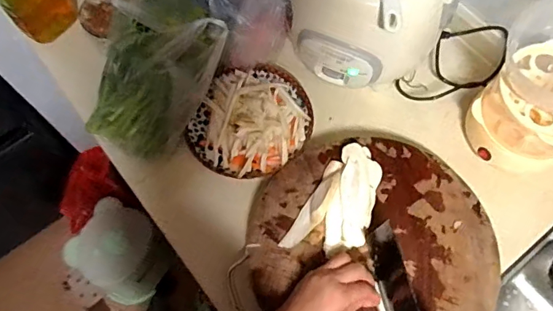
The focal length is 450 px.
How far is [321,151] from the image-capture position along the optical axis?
0.637 meters

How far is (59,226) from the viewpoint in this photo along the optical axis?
1612 millimetres

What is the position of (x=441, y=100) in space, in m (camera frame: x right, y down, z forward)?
(0.263, -0.088, 0.722)

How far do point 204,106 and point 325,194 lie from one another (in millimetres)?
250

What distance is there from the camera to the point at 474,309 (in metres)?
0.547

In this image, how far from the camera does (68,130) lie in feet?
3.832

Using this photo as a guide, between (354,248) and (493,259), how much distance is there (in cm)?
17.6

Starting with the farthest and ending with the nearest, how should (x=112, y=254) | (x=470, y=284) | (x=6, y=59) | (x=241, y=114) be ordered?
1. (x=112, y=254)
2. (x=6, y=59)
3. (x=241, y=114)
4. (x=470, y=284)

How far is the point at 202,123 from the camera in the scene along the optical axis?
2.321 ft

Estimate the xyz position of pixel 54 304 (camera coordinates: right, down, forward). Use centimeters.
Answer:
(-72.3, 48.6, 143.8)

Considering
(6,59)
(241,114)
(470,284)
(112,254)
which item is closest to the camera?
(470,284)

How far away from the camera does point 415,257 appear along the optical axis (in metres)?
0.576

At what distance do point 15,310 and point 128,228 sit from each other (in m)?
0.572

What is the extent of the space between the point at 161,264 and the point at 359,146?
36.62 inches

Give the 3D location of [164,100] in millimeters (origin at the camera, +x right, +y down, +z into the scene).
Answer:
(-154, -75, 624)

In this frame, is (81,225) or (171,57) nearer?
(171,57)

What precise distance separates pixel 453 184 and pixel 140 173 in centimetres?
45.2

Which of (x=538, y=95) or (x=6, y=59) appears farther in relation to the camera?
(x=6, y=59)

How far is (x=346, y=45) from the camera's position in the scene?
2.085 feet

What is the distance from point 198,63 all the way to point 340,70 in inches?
7.99

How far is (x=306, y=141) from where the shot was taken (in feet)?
2.194

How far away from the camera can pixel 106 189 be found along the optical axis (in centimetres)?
128.7

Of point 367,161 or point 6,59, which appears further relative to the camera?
point 6,59
